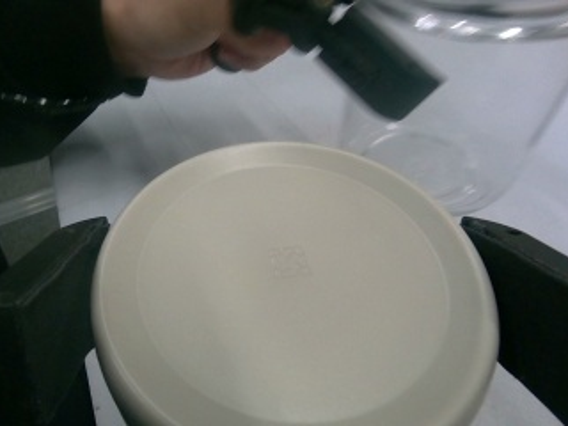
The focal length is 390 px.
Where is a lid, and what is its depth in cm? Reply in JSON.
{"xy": [293, 288], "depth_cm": 7.4}
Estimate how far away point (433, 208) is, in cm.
8.6
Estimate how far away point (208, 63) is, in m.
0.231
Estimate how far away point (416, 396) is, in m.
0.062
